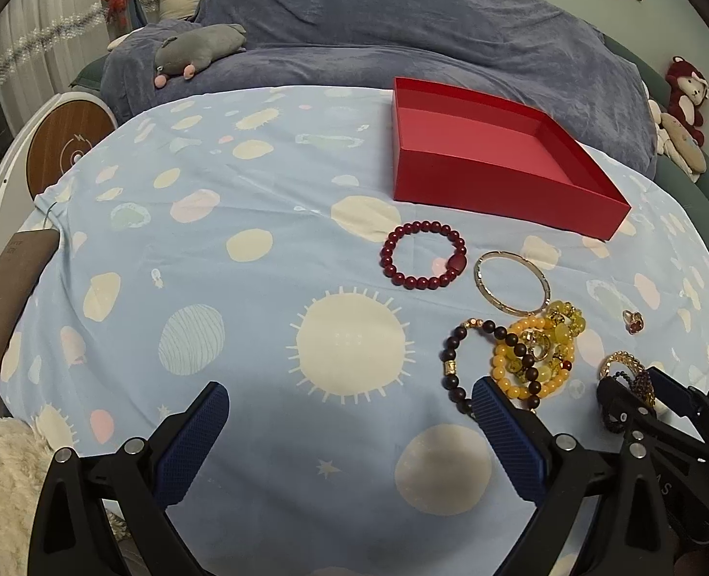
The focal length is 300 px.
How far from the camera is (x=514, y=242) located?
0.704ft

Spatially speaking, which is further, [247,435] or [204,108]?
[204,108]

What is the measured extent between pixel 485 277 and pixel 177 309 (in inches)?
8.21

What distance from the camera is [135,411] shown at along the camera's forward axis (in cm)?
12.5

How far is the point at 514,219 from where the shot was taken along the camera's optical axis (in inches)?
9.07

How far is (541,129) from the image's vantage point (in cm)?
34.6

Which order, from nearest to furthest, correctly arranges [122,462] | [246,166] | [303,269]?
[122,462] < [303,269] < [246,166]

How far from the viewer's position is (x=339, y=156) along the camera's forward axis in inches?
10.93

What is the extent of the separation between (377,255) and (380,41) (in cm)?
120.4

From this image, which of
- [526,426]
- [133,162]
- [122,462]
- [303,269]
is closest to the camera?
[122,462]

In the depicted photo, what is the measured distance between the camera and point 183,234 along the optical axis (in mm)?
208

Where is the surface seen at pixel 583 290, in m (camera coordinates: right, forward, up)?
(0.187, 0.191, -0.001)

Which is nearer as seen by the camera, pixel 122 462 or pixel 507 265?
pixel 122 462

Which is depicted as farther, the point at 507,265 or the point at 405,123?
the point at 405,123

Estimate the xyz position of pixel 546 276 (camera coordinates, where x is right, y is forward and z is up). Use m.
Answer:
(0.148, 0.197, 0.010)

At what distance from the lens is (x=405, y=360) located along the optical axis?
0.158m

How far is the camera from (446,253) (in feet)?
0.671

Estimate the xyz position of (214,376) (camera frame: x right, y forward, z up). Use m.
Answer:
(-0.077, 0.146, -0.048)

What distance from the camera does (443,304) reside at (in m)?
0.179

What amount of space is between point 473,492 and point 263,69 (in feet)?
3.515

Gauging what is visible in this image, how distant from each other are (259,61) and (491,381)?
1.090 m

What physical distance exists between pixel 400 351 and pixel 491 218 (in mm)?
146

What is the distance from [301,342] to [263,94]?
0.450m
